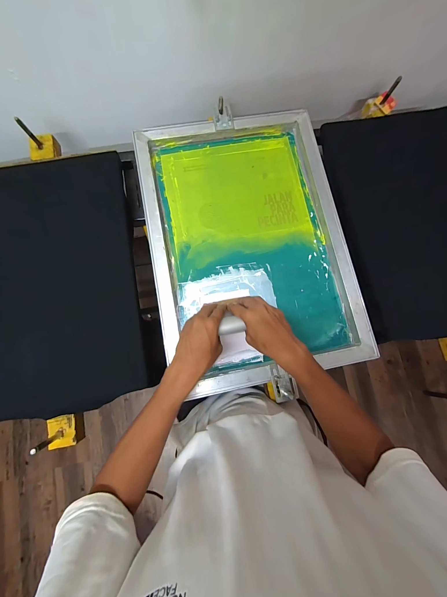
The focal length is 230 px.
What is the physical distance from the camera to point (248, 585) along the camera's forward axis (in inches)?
6.59

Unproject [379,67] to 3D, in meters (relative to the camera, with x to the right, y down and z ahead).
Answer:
(0.495, -0.729, 0.719)

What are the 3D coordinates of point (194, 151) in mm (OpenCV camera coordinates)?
(-77, -392, 607)

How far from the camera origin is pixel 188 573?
185 mm

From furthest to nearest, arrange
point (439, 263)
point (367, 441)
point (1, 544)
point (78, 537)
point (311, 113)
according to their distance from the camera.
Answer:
point (1, 544), point (311, 113), point (439, 263), point (367, 441), point (78, 537)

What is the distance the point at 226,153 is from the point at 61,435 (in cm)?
78.0

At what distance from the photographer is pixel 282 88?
803 mm

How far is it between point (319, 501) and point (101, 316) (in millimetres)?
539

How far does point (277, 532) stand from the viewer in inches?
8.07

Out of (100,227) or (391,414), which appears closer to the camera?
(100,227)

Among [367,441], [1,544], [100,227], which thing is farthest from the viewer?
[1,544]

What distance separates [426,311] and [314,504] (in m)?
0.703

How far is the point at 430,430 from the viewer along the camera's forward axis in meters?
1.362

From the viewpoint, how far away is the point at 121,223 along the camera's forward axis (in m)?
0.555

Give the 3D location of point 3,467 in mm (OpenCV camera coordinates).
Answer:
(-1165, 895, 1201)

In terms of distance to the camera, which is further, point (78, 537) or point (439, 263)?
point (439, 263)

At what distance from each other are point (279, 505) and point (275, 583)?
67 mm

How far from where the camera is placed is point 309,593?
16.0 centimetres

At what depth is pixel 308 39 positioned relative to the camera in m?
0.704

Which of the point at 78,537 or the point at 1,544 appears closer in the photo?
the point at 78,537

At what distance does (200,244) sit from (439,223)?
731 mm

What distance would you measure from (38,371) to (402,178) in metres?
1.140

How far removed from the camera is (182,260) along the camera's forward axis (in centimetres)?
55.2
